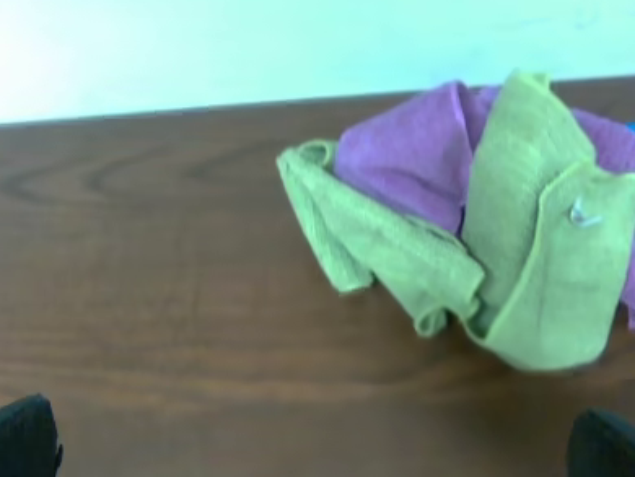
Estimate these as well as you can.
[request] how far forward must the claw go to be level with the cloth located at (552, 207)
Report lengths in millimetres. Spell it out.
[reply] Two hundred sixty-four millimetres
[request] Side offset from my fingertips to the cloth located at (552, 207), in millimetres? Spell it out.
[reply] Right: one hundred sixty-three millimetres
